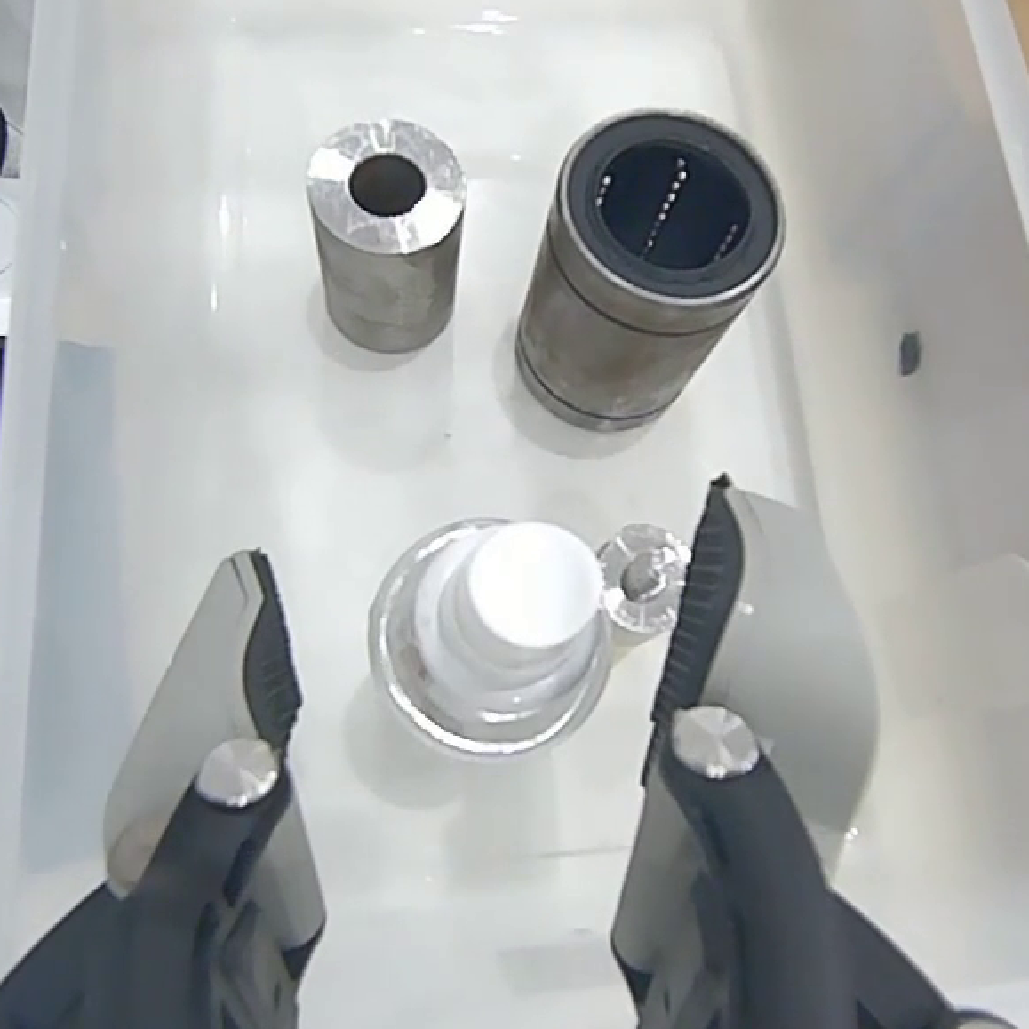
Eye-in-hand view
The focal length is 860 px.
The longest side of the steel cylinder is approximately 6.0cm.
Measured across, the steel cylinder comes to 3.5cm.
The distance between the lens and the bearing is 17.9cm.
